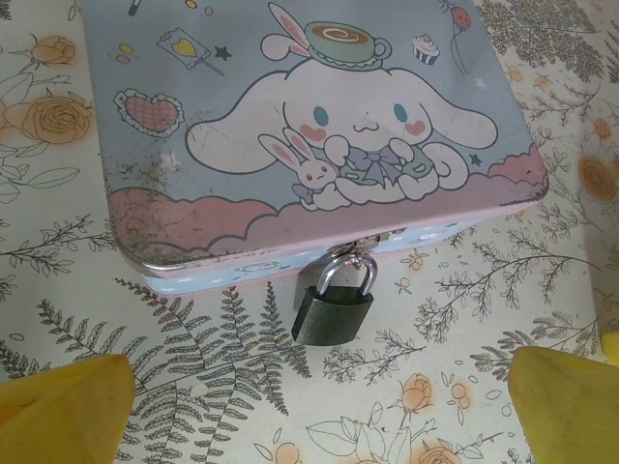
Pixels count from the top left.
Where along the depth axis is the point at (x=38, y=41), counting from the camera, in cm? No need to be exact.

19 centimeters.

